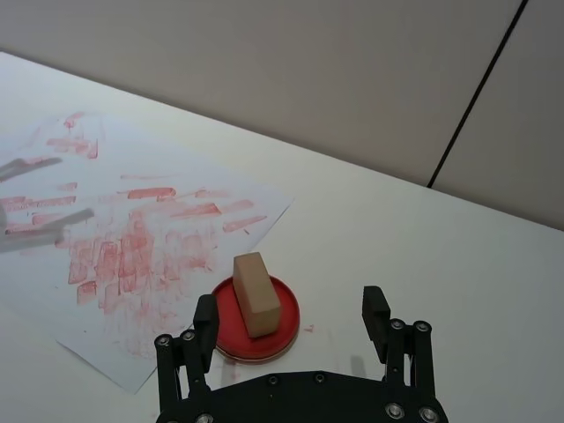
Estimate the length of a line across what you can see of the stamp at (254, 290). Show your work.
Real size: about 5.5 cm
Opposite edges: (244, 254), (268, 334)
Size in pixels = sqrt((268 - 244)^2 + (334 - 254)^2) = 84 px
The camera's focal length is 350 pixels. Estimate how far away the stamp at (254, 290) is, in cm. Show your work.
Depth = focal length * real size / size in pixels = 350 * 5.5 / 84 = 22.9 cm
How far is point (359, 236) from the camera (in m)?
0.325
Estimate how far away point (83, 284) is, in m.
0.247
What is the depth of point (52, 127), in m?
0.378
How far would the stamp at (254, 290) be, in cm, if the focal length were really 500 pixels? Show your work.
Depth = focal length * real size / size in pixels = 500 * 5.5 / 84 = 32.7 cm
